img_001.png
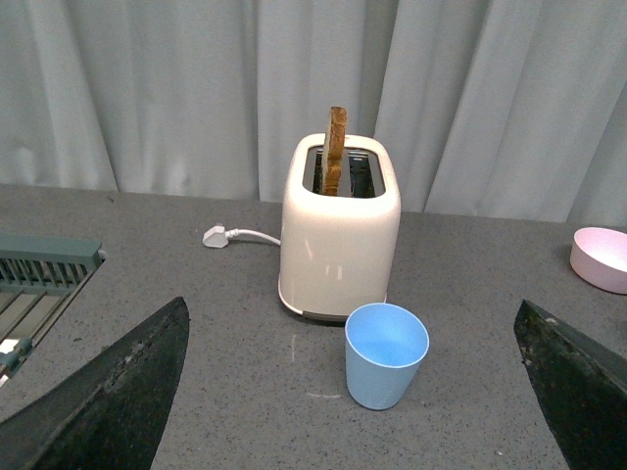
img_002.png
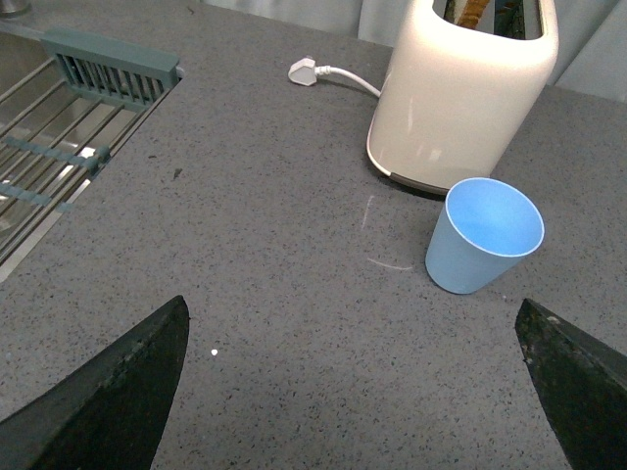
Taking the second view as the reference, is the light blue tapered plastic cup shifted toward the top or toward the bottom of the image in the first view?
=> toward the bottom
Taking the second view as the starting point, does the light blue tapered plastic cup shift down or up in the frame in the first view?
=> down
